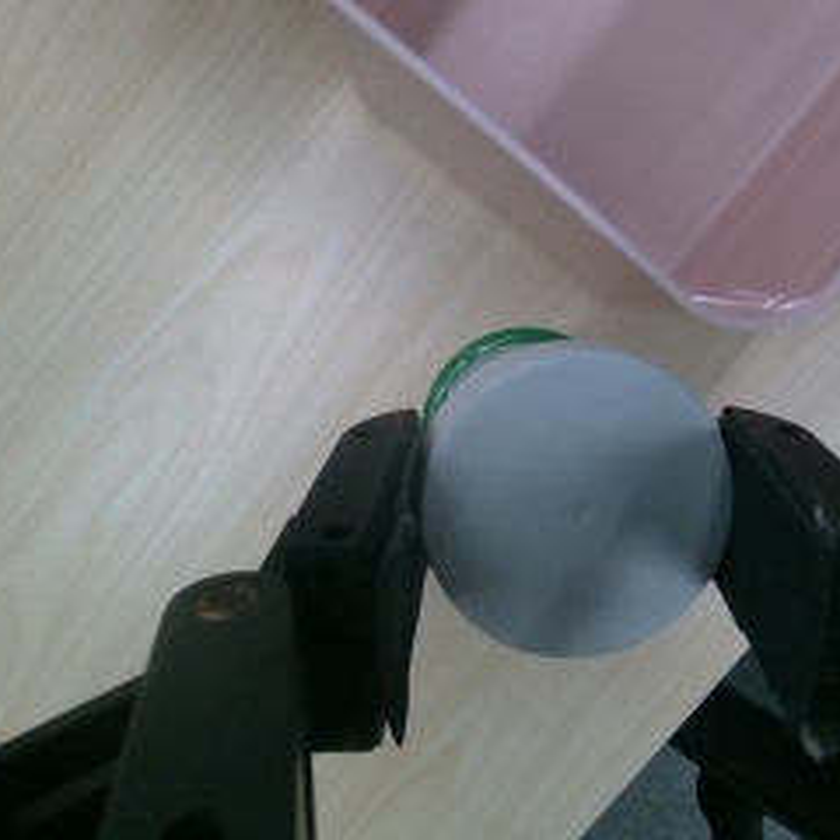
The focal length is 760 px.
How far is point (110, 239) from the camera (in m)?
0.28
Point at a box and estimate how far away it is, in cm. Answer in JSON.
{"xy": [736, 120], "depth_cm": 28.5}
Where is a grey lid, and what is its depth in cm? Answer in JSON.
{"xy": [572, 495], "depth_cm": 9.4}
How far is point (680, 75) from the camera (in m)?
0.28
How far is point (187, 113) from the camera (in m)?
0.27
